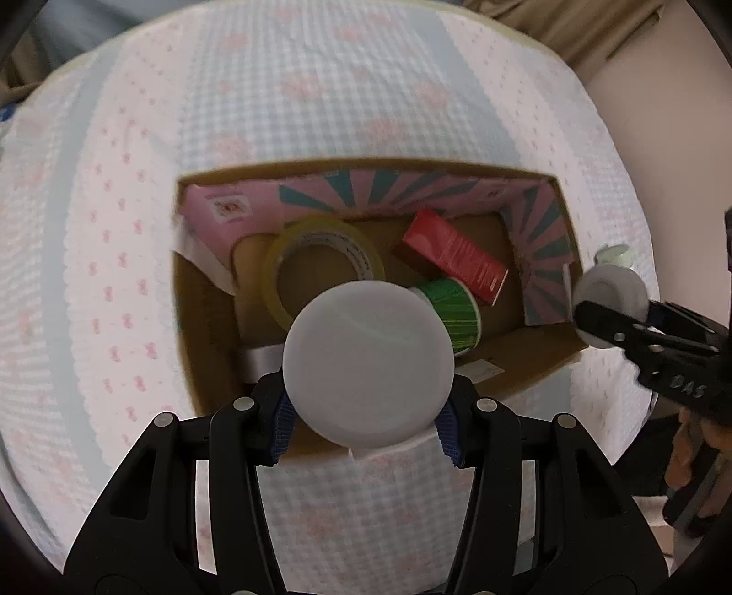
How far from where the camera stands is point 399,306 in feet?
0.293

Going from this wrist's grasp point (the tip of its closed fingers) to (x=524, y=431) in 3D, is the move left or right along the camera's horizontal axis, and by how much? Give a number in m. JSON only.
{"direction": "right", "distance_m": 0.049}

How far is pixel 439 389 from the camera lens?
82 millimetres

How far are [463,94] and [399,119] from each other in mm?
130

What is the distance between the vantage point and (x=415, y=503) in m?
0.219

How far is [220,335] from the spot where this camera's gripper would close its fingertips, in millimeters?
110

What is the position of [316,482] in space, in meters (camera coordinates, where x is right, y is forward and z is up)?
(-0.043, 0.203, -0.171)

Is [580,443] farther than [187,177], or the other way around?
[187,177]

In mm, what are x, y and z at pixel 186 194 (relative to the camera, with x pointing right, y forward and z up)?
(-106, 138, 55)

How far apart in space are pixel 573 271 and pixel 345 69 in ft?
1.089

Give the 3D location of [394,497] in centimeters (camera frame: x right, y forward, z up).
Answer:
(2.8, 21.6, -20.2)

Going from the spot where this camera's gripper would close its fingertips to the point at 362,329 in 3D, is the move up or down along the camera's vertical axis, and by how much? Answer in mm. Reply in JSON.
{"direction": "up", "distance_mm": 22}

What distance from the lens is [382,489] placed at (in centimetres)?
21.5

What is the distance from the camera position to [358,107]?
26.2 cm

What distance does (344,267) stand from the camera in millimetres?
236

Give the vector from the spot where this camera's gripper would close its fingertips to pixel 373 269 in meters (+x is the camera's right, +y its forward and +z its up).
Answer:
(0.006, 0.074, 0.047)

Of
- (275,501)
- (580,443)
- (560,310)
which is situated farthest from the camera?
(560,310)

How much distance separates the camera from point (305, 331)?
0.284 ft

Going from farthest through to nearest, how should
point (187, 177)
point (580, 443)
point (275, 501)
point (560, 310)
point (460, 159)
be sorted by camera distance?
point (460, 159) > point (560, 310) > point (275, 501) > point (187, 177) > point (580, 443)

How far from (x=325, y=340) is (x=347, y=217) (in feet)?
0.533

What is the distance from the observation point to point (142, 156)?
199 mm

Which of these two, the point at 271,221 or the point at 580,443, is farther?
the point at 271,221

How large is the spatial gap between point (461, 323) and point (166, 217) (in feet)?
0.863

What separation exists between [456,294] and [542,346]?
0.337ft

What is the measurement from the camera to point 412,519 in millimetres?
216
